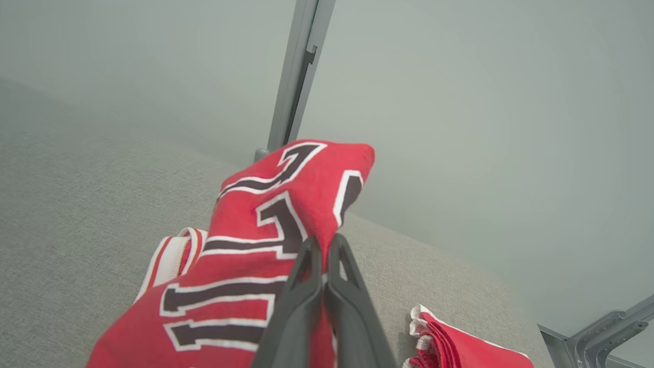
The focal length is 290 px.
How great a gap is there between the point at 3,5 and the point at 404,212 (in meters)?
1.16

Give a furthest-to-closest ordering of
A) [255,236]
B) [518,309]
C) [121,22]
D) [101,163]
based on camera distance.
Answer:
[121,22] → [518,309] → [101,163] → [255,236]

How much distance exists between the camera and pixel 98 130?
0.41 metres

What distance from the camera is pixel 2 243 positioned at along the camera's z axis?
0.22 m

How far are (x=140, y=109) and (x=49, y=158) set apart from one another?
1.703 ft

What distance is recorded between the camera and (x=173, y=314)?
103 millimetres

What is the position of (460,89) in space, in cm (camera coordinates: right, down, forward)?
(26.0, -18.3, 59.8)

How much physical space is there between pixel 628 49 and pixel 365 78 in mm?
453

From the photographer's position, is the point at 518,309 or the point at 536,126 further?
the point at 536,126

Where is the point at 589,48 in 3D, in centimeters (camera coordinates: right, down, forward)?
(45.2, -23.3, 52.0)

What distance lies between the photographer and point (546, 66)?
1.794ft

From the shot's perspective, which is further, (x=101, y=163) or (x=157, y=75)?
(x=157, y=75)

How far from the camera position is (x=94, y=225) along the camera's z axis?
0.27m

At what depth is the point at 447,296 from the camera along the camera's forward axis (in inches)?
14.28

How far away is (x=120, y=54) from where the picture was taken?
2.354 feet

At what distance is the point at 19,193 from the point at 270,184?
0.32 meters

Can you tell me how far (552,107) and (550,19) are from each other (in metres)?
0.15

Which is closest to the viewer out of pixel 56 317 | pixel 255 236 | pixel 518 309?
pixel 255 236

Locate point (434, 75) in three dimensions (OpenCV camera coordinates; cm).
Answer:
(20.8, -21.0, 59.7)

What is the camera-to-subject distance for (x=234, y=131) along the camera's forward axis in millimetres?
754

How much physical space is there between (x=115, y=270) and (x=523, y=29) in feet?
2.27

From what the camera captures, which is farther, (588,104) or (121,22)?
(121,22)

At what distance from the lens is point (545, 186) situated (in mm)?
642
